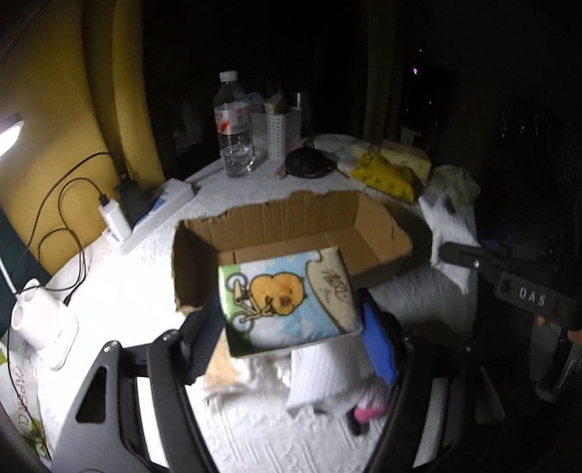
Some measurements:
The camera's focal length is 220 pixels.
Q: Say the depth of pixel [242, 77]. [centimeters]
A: 45.8 cm.
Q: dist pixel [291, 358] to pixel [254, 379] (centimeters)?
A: 3.6 cm.
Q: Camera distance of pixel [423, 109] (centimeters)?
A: 136.5 cm.
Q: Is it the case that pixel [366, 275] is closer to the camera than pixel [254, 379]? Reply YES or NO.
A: NO.
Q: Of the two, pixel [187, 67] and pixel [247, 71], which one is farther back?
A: Pixel [247, 71].
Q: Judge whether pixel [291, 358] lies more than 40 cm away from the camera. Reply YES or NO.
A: NO.
